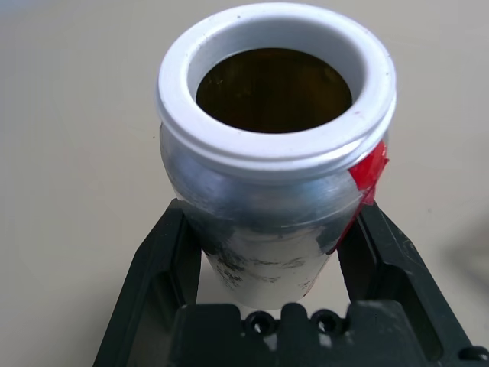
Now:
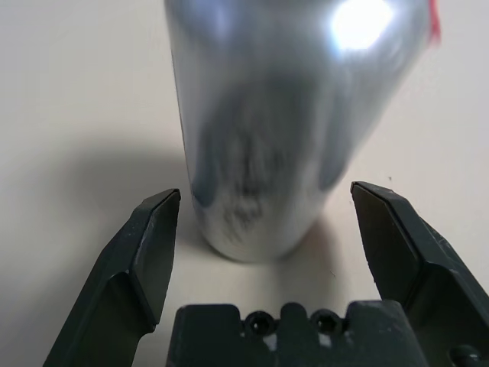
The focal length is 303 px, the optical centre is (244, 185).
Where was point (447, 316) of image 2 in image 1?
on the gripper
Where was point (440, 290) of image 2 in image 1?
on the gripper
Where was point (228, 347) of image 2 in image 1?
on the gripper
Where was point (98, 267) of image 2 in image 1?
on the gripper
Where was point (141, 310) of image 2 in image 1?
on the gripper
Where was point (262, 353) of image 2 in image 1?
on the gripper
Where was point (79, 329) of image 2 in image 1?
on the gripper
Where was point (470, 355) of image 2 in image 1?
on the gripper
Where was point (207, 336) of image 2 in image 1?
on the gripper
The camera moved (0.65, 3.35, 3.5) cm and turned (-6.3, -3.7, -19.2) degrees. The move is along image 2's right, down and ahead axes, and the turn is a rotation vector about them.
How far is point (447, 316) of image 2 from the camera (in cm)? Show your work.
Same point in image 1: it moves with the camera, so can't triangulate
Depth by eye ≈ 7.2 cm
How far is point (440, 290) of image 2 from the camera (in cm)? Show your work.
Same point in image 1: it moves with the camera, so can't triangulate
Depth by eye ≈ 7.4 cm
